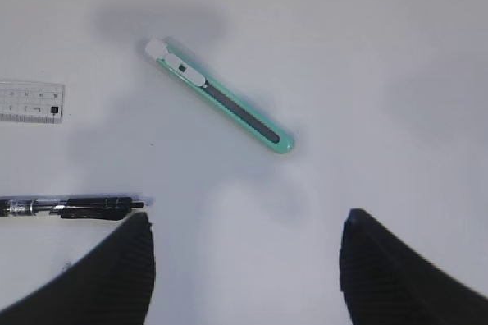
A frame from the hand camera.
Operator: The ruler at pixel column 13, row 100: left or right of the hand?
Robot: Left.
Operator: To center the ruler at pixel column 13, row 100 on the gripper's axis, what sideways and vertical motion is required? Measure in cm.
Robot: Left: 16.7 cm, down: 2.5 cm.
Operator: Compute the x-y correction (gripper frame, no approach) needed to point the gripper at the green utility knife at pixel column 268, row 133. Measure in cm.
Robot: Right: 2.0 cm, down: 4.4 cm.
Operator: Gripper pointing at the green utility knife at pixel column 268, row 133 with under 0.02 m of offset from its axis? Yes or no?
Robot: No.
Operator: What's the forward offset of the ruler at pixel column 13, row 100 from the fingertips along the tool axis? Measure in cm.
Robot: 18.8 cm.
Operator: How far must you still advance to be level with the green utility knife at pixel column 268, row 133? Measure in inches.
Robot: 6.5 in.
